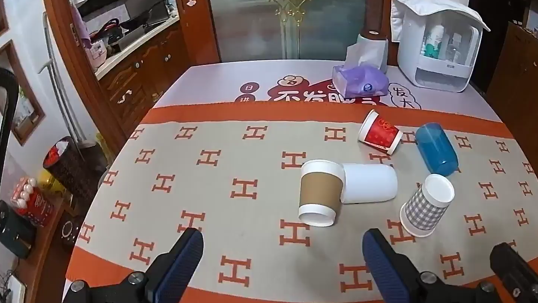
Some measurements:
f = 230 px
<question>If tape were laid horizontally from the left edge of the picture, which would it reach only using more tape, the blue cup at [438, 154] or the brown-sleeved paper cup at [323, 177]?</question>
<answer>the blue cup</answer>
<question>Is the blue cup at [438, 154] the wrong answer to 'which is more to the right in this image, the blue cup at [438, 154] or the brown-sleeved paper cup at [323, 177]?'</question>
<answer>no</answer>
